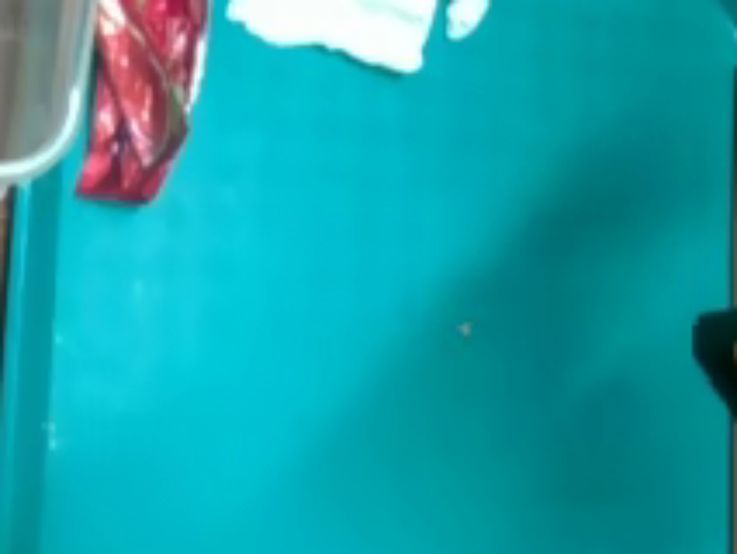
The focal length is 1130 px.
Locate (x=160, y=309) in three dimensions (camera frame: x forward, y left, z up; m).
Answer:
(0.378, 0.071, -0.011)

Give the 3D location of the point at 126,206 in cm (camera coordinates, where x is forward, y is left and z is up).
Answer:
(37.7, 8.3, 2.4)

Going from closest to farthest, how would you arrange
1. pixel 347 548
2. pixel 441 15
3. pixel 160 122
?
pixel 160 122
pixel 347 548
pixel 441 15

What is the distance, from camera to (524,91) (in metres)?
0.443

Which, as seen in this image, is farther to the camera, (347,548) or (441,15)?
(441,15)

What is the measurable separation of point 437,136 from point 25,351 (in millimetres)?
172

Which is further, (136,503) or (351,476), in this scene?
(351,476)

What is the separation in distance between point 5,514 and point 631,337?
0.245 metres

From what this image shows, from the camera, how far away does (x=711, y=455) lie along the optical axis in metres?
0.459

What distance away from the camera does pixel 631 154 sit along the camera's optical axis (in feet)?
1.509

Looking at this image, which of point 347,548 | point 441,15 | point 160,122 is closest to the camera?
point 160,122

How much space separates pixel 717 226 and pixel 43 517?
287mm

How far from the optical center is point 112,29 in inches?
13.91

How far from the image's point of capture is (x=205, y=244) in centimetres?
38.7

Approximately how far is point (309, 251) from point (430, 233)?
48 millimetres

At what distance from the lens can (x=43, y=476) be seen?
355 mm

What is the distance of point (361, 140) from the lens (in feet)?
1.359

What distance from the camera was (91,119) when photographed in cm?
36.1

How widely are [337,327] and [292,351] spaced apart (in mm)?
19

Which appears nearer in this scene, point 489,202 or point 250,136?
point 250,136

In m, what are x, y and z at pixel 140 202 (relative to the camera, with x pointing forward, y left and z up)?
(0.371, 0.077, 0.025)

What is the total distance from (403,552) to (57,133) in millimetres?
209

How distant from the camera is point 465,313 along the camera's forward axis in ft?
1.389
